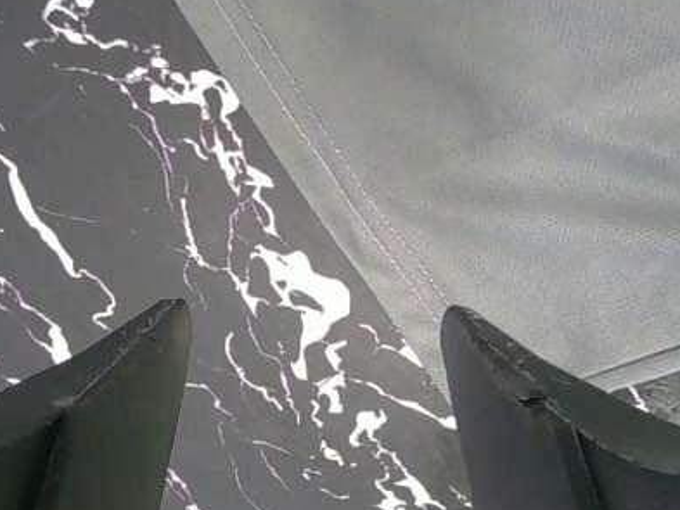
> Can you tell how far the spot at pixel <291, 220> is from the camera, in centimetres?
23.0
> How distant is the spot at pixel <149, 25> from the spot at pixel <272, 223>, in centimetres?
7.6
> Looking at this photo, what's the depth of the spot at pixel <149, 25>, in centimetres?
20.7
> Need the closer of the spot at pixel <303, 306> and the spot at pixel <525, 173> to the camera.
spot at pixel <525, 173>
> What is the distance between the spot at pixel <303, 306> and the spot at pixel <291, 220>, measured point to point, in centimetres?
3.5
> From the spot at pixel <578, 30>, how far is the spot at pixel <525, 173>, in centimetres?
4.3
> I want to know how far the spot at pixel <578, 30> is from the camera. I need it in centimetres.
17.8
